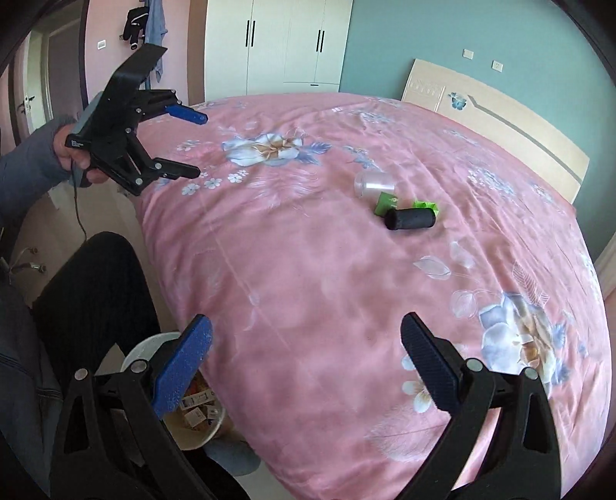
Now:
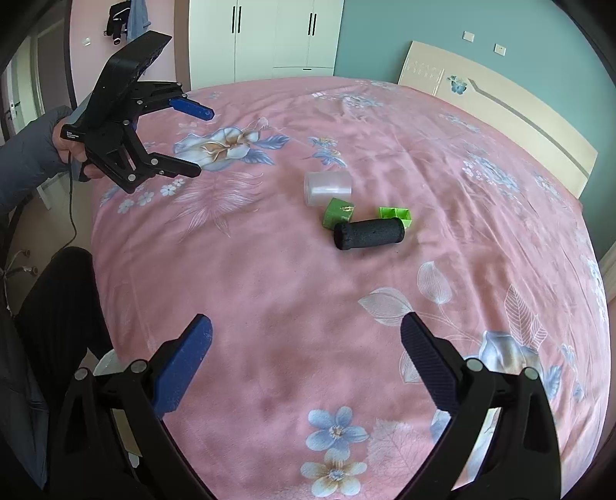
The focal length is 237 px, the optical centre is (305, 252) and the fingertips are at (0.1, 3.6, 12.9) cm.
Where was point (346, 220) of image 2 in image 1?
[395, 207]
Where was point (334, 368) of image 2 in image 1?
[409, 306]
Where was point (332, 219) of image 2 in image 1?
[383, 206]
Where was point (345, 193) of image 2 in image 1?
[389, 189]
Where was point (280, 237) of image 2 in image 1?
[347, 218]
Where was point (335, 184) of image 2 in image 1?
[382, 181]
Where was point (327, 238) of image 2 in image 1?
[379, 222]
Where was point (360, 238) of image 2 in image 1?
[406, 220]
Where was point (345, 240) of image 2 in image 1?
[397, 221]
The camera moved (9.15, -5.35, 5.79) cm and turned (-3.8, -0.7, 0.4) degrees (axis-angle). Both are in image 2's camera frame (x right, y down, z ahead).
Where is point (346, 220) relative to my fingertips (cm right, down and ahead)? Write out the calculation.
Match in image 1: (395, 207)
Lens distortion: too large to triangulate
Depth: about 27.6 cm
Right of the camera = (x - centre x) * depth / focal length = (346 - 305) * 27.6 / 237 = 4.8 cm
Down from the camera = (y - centre y) * depth / focal length = (220 - 252) * 27.6 / 237 = -3.7 cm
Offset = (right, down, depth) - fingertips = (4.8, -3.7, 27.6) - (0.1, 3.6, 12.9) = (4.7, -7.3, 14.7) cm
If I closed now, would that point be between the fingertips? no
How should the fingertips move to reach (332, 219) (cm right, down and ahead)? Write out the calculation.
Match in image 1: (383, 206)
Lens distortion: too large to triangulate
Depth: about 28.2 cm
Right of the camera = (x - centre x) * depth / focal length = (332 - 305) * 28.2 / 237 = 3.2 cm
Down from the camera = (y - centre y) * depth / focal length = (219 - 252) * 28.2 / 237 = -3.9 cm
Offset = (right, down, depth) - fingertips = (3.2, -3.9, 28.2) - (0.1, 3.6, 12.9) = (3.1, -7.5, 15.3) cm
If I closed now, would that point be between the fingertips? no
